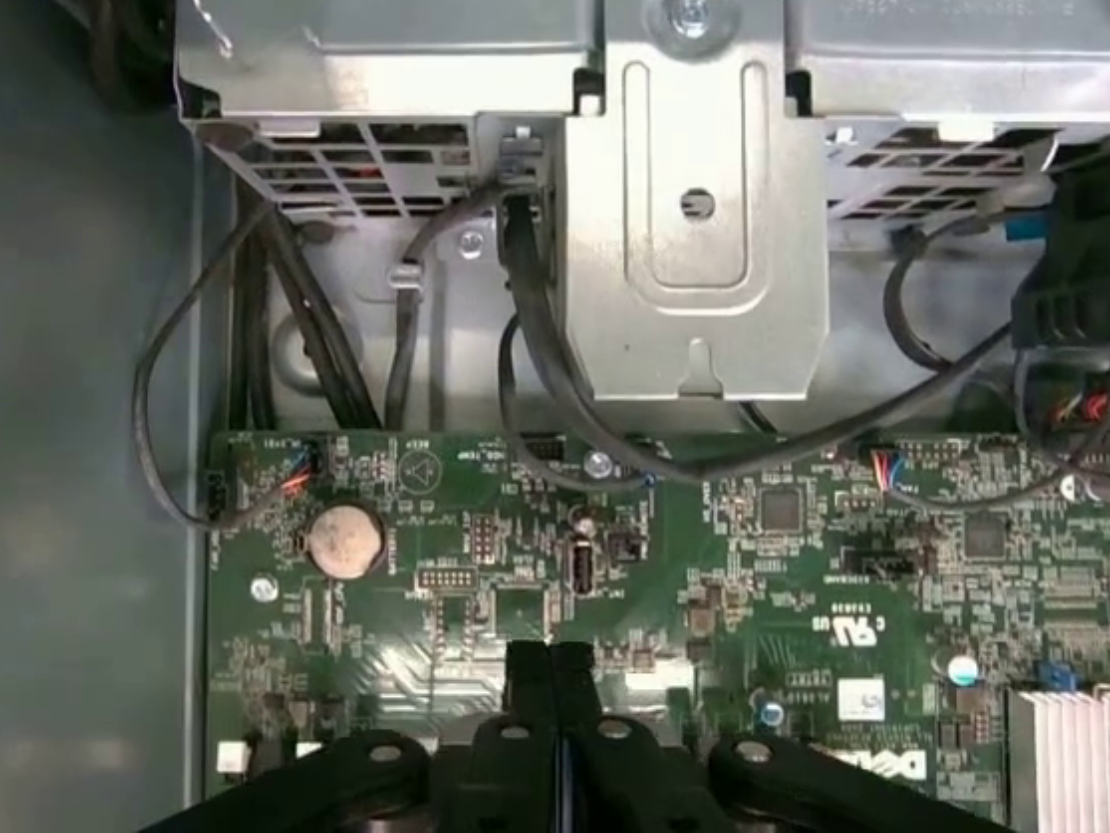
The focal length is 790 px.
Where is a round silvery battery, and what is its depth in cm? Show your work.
Position in the image: (341, 541)
Edges: (318, 514), (372, 567)
Size in pixels = √((372 − 318)² + (567 − 514)²) = 76 px
Actual size ≈ 2.1 cm
Distance from the camera = focal length × actual size / size in pixels = 790 × 2.1 / 76 = 21.8 cm
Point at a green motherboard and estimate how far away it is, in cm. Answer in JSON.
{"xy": [756, 545], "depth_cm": 22.3}
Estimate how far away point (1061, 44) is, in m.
0.147
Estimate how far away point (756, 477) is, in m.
0.224
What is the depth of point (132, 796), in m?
0.183
